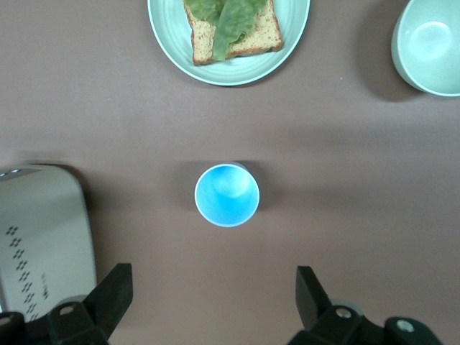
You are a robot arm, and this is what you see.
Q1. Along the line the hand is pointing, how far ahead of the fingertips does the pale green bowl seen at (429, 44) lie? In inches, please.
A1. 8.1 in.

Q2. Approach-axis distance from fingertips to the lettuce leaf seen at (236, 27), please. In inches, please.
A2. 7.3 in.

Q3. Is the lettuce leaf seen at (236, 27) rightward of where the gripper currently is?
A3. Yes.

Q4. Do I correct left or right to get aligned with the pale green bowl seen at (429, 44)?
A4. Right.

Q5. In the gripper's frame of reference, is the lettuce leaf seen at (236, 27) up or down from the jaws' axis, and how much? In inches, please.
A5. Up 8.8 in.

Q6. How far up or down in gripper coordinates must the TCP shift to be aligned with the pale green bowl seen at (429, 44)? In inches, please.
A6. Up 8.3 in.

